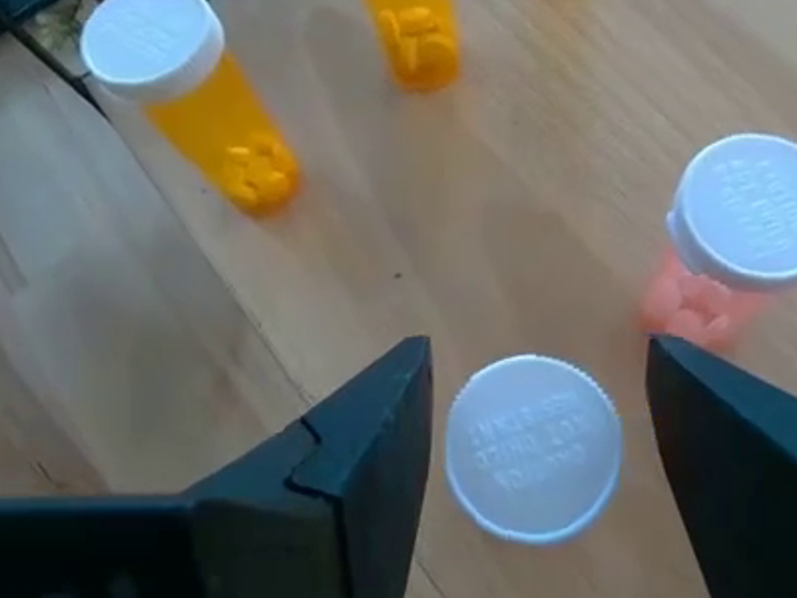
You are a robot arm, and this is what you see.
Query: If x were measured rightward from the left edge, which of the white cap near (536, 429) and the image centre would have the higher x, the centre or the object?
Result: the object
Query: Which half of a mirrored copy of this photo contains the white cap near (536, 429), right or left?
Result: left
